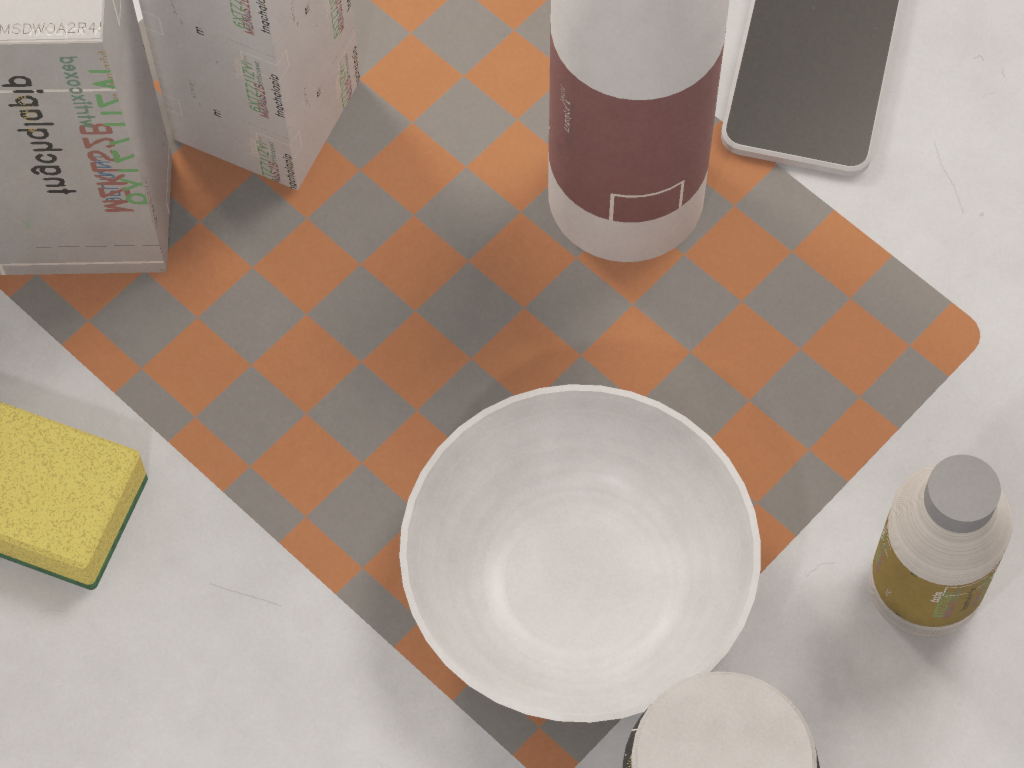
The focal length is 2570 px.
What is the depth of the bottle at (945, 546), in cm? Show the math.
Real size ≈ 5.0 cm
Opposite edges: (886, 520), (995, 569)
Size in the image = √((995 − 886)² + (569 − 520)²) = 120 px
Depth = focal length × real size ÷ size in the image = 2570 × 5.0 ÷ 120 = 107.1 cm
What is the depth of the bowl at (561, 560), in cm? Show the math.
Real size ≈ 15.7 cm
Opposite edges: (428, 641), (729, 461)
Size in the image = √((729 − 428)² + (641 − 461)²) = 351 px
Depth = focal length × real size ÷ size in the image = 2570 × 15.7 ÷ 351 = 115.0 cm
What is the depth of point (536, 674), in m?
1.139
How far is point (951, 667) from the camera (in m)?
1.150
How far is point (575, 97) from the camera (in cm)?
111.9
